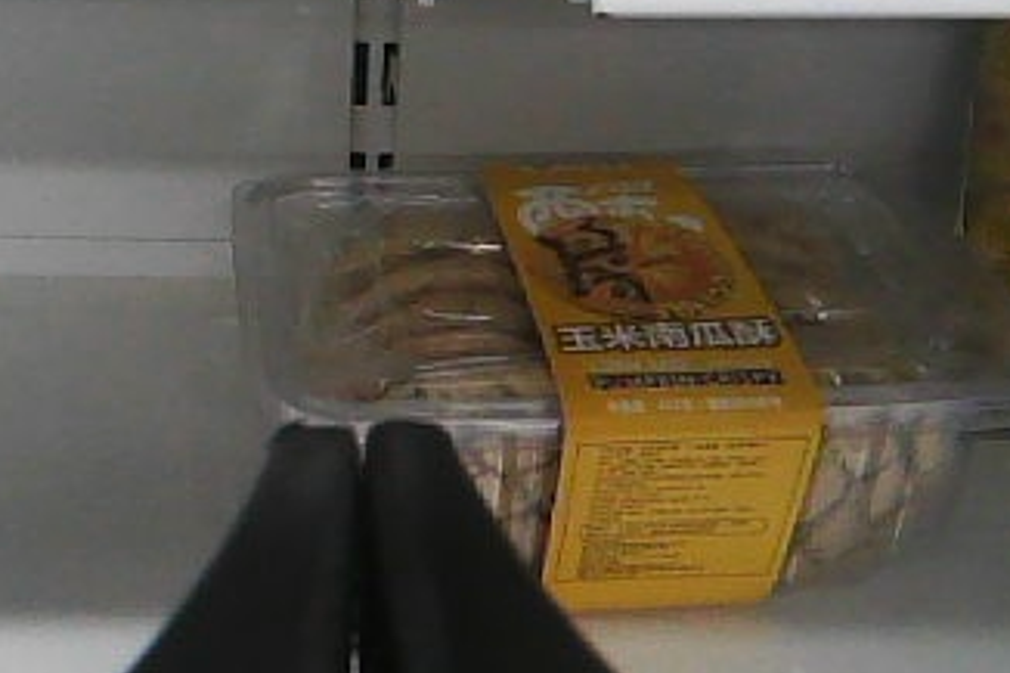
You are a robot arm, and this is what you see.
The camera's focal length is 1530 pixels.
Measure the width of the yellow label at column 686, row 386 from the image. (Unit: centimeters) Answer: 7.0 centimeters.
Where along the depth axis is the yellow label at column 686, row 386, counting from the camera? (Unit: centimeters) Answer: 42.2 centimeters.
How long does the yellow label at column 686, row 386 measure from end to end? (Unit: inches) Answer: 6.1 inches.
